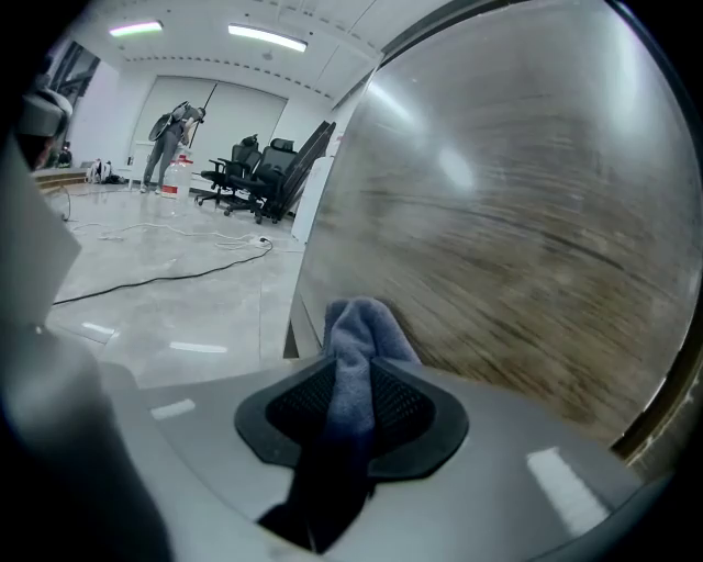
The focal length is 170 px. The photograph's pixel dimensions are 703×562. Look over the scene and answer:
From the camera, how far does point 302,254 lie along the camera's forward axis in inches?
46.07

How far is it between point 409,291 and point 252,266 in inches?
32.64

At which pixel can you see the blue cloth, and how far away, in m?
(360, 324), 0.113 m

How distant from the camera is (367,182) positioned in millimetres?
152

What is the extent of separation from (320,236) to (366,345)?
18.3 cm

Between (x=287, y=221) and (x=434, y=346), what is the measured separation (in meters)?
2.64

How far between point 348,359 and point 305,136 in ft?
12.66

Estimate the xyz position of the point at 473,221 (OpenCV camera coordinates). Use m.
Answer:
(0.057, -0.028, 0.068)

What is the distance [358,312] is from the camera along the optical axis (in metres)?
0.12

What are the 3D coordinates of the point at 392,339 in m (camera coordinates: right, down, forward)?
(0.023, 0.041, 0.106)

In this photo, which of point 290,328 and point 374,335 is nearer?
point 374,335

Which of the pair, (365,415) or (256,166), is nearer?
(365,415)

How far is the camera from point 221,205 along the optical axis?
67.54 inches

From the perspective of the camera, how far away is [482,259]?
0.06 meters

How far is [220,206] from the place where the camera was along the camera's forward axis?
1.63 meters

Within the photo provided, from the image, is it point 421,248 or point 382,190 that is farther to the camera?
point 382,190

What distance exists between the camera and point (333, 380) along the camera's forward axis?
0.09 m

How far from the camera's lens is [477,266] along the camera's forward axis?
66 mm
